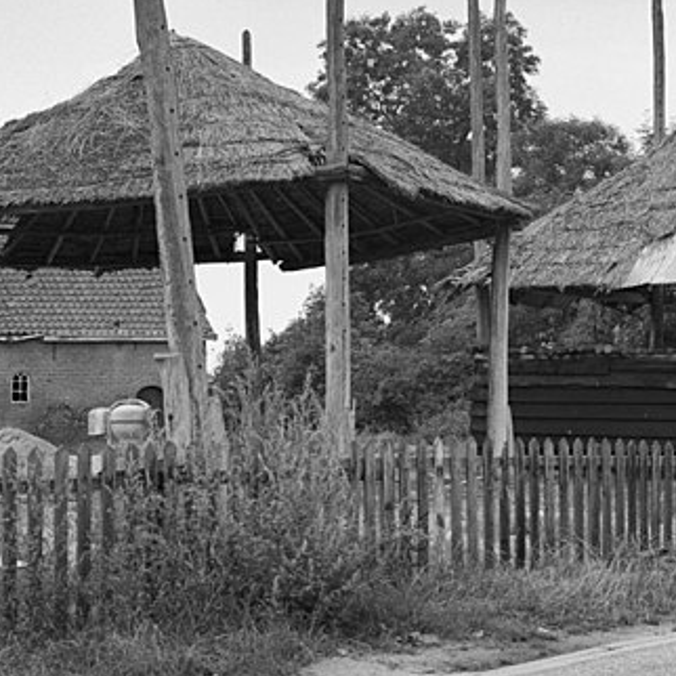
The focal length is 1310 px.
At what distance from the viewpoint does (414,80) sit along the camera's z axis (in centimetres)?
4359

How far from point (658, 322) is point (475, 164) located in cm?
602

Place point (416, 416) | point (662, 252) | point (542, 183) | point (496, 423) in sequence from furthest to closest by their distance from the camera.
point (542, 183)
point (416, 416)
point (662, 252)
point (496, 423)

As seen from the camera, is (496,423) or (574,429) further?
(574,429)

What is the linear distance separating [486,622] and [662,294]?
13474 mm

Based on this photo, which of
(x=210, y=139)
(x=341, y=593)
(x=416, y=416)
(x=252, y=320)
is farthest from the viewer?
(x=416, y=416)

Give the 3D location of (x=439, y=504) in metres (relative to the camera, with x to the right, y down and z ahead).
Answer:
(0.72, 1.19, 9.41)

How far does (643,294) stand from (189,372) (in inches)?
545

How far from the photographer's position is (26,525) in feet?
23.2

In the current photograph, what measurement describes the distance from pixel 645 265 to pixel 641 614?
11129 millimetres

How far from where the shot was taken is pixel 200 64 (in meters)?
13.0

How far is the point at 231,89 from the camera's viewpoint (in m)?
12.5

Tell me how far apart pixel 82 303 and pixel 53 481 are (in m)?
25.6

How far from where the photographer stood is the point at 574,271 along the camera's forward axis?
20.1 m

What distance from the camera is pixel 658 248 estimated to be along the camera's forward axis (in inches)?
767

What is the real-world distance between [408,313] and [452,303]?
636 centimetres

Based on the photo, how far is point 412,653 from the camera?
7499mm

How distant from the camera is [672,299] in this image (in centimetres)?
2173

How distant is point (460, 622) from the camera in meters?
8.10

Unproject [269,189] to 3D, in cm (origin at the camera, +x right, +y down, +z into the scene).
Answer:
(-68, -145, 1294)

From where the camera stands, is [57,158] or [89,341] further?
[89,341]

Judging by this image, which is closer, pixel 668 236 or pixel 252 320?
pixel 252 320

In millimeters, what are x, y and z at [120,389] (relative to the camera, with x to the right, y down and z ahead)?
(-5364, 1269, 32084)
